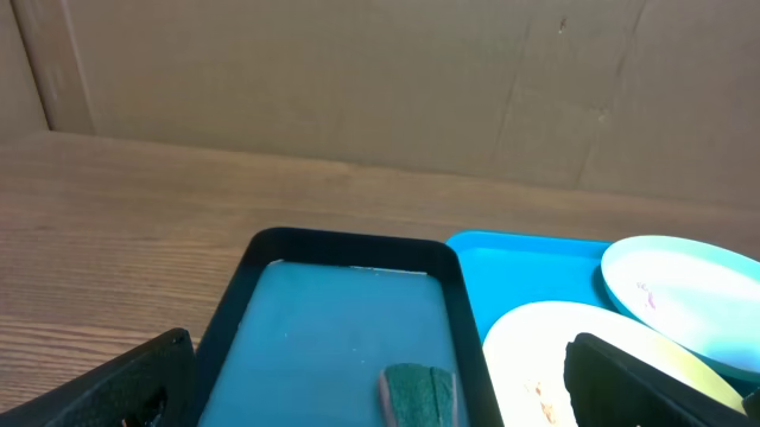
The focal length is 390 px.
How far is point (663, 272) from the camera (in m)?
0.417
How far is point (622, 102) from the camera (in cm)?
56.5
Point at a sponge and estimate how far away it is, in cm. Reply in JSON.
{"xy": [418, 392], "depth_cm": 24.3}
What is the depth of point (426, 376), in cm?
25.1
